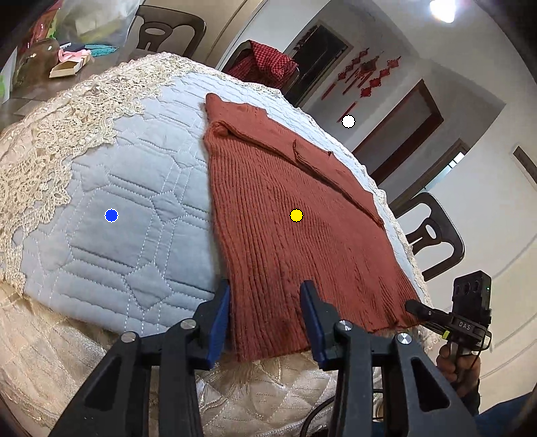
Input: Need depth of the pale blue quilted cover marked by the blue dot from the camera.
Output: Roughly 0.102 metres
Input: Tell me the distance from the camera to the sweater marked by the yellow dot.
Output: Roughly 0.202 metres
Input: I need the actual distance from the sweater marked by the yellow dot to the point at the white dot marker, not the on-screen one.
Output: Roughly 2.690 metres
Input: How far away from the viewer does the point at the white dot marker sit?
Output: Roughly 2.248 metres
